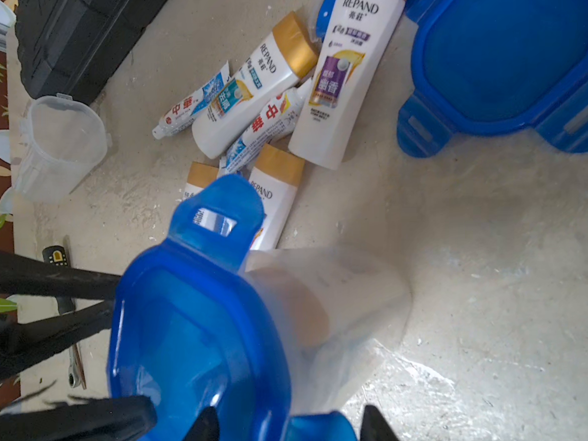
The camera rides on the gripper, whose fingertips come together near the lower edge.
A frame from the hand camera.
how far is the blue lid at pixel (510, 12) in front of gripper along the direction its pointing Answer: approximately 13.7 cm
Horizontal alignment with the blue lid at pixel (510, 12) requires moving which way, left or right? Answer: right
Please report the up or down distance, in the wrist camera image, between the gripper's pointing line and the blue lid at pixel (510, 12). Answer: up: 10.5 cm
